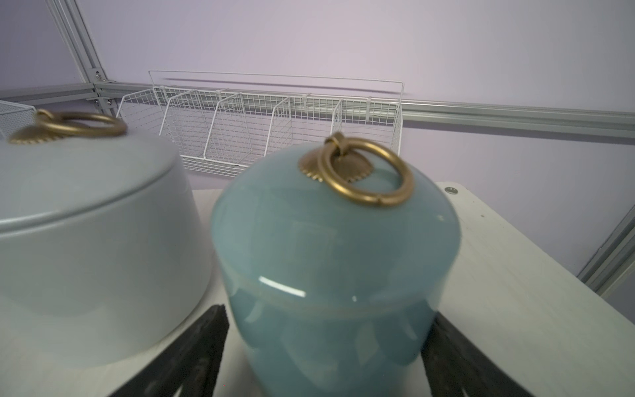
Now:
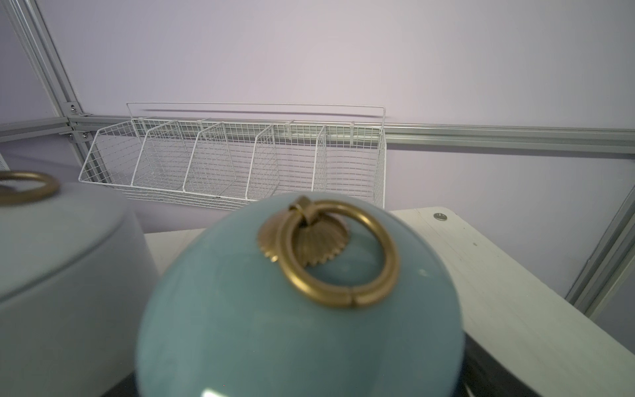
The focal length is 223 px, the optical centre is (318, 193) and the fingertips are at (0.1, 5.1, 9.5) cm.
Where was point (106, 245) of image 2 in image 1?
[166, 180]
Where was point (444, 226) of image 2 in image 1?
[453, 198]
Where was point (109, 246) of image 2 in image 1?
[168, 180]
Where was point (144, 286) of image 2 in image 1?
[187, 225]
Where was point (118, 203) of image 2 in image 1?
[172, 149]
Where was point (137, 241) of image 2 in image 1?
[184, 184]
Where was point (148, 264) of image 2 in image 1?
[191, 206]
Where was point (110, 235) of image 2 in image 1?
[169, 172]
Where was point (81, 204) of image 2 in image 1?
[143, 144]
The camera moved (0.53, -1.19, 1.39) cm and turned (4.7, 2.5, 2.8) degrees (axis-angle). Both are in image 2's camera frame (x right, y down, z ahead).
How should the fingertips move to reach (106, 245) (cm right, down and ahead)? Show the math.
Same point in image 1: (166, 180)
Lens distortion: small
Corrected for the turn = (166, 180) rotated by (-4.7, -2.5, -2.8) degrees = (151, 206)
Parallax in x = 151 - 106 = 45 px
Pixels from centre = 151 - 318 = -167 px
Depth = (focal length * move right - pixels from centre * move ahead) / parallax = (223 * 0.53 - (-167) * 1.39) / 45 = (118.19 - (-232.13)) / 45 = 350.32 / 45 = 7.8 cm
Right of the camera: about -7.5 cm
Down from the camera: about 1.7 cm
Offset = (right, down, depth) - fingertips = (-7.5, 1.7, 7.8) - (0.1, 5.1, 9.5) = (-7.6, -3.4, -1.7) cm
Would the fingertips close on that exact spot? no
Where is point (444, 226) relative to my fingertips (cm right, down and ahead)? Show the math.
Same point in image 1: (453, 198)
Lens distortion: small, but non-square pixels can throw off triangulation
Estimated depth: about 20.9 cm
Right of the camera: about 11.7 cm
Down from the camera: about 2.9 cm
Offset = (right, down, depth) - fingertips = (11.7, 2.9, 20.9) - (0.1, 5.1, 9.5) = (11.6, -2.2, 11.4) cm
Would the fingertips close on that exact spot? no
